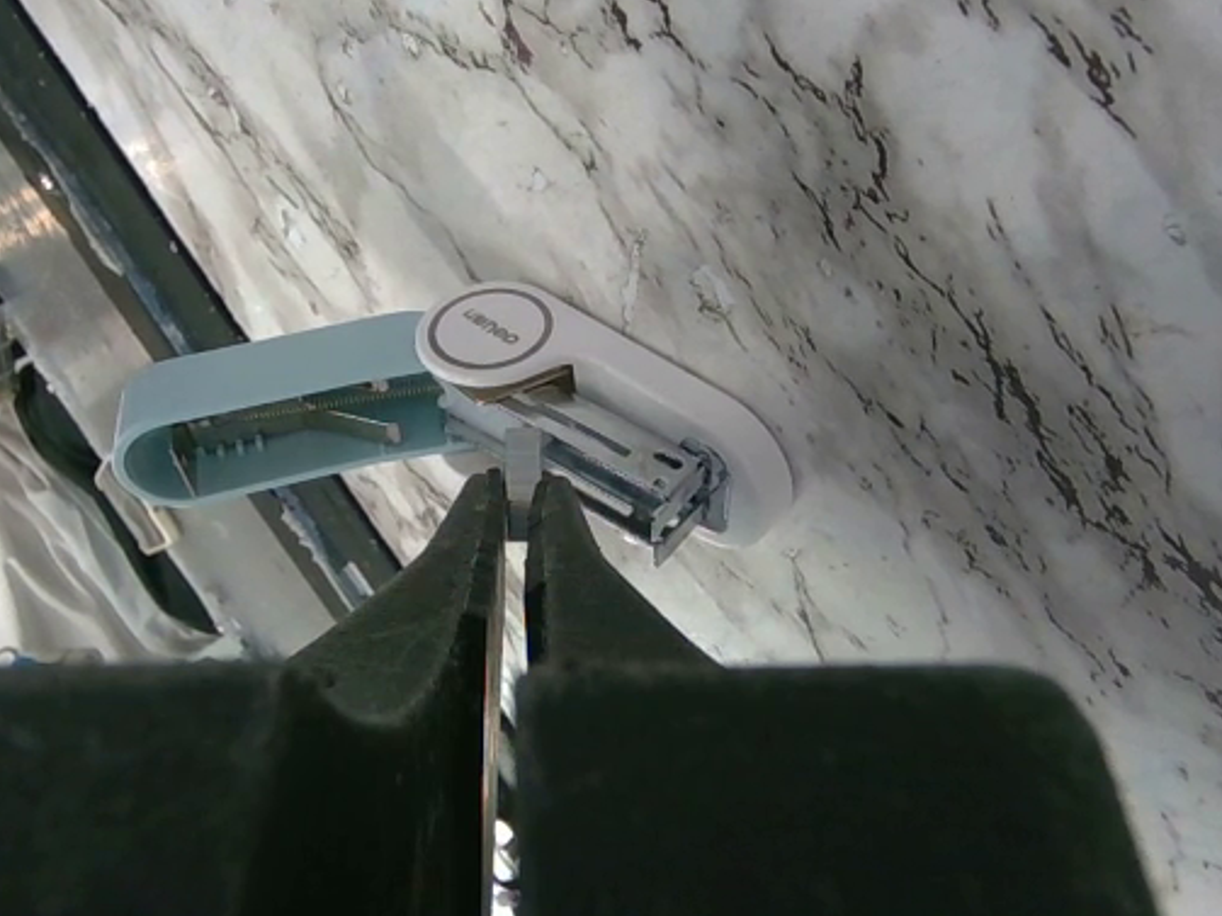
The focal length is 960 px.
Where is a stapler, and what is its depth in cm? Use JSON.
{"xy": [504, 370], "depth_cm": 15.6}
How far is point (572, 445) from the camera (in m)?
0.155
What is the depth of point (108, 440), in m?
0.721
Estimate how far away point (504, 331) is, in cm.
15.9
